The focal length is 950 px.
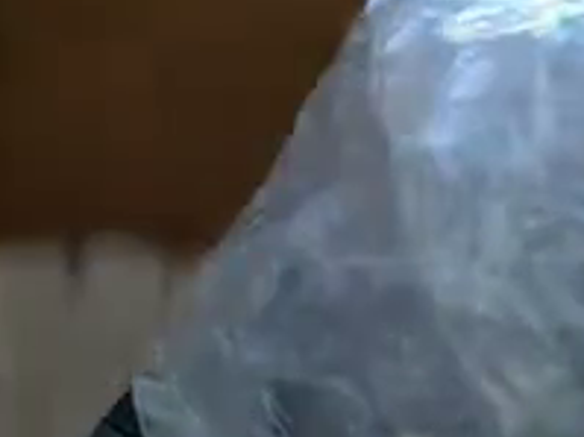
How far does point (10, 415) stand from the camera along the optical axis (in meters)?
0.341

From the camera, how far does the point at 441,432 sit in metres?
0.066

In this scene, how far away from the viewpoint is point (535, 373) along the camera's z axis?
6.5cm

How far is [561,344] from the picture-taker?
2.59 inches
